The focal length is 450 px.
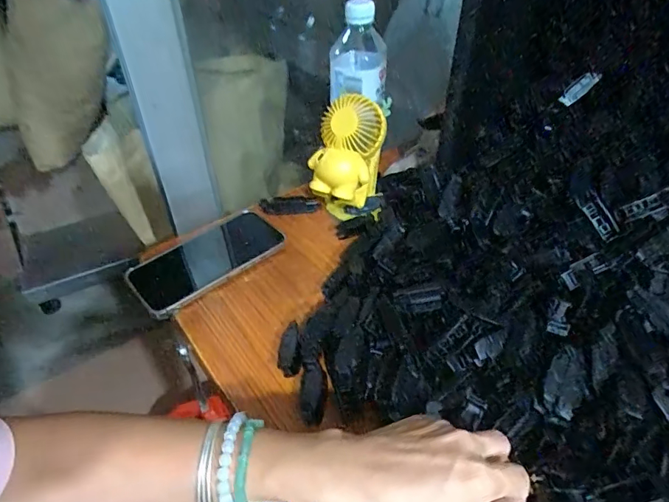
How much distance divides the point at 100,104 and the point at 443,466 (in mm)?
1756

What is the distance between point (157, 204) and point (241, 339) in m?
0.398

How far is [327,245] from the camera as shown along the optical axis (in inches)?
20.53

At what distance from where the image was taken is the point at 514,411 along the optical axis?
33.2 cm

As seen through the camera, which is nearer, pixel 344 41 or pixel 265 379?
pixel 265 379

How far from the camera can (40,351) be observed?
116.0 centimetres

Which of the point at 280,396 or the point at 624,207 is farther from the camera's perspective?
the point at 624,207

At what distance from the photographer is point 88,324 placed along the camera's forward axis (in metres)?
1.174

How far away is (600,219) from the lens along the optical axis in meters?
0.437

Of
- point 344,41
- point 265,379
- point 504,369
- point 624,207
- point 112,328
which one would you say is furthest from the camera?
point 112,328

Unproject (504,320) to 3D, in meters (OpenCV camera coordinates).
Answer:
(0.128, 0.053, 0.352)

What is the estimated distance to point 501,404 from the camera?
33.6 centimetres

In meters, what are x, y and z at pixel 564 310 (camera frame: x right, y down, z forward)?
(0.169, 0.044, 0.347)

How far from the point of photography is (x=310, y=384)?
372mm

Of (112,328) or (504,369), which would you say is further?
(112,328)

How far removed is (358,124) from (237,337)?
9.70 inches

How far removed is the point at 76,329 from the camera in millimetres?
1167

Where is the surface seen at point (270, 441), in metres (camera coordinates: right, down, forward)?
(-0.040, 0.119, 0.279)

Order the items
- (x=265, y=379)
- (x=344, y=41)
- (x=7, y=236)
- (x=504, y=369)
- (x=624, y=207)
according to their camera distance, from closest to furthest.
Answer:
(x=504, y=369) → (x=265, y=379) → (x=624, y=207) → (x=344, y=41) → (x=7, y=236)

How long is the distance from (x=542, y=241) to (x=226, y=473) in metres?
0.318

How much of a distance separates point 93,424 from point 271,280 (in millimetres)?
232

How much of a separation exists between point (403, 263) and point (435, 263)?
3.4cm

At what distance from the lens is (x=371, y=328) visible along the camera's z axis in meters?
0.382
